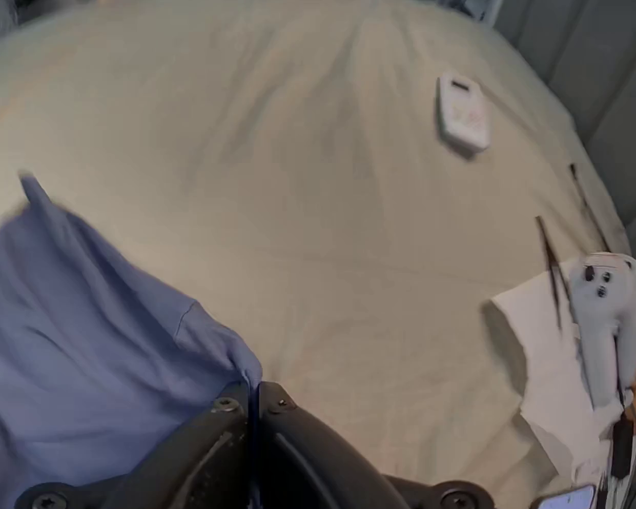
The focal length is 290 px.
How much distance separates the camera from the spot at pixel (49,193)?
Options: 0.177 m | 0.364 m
0.177 m
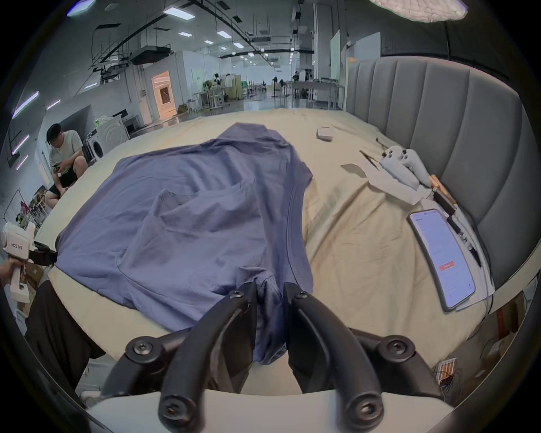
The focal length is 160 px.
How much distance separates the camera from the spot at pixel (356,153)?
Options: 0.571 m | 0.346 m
0.346 m
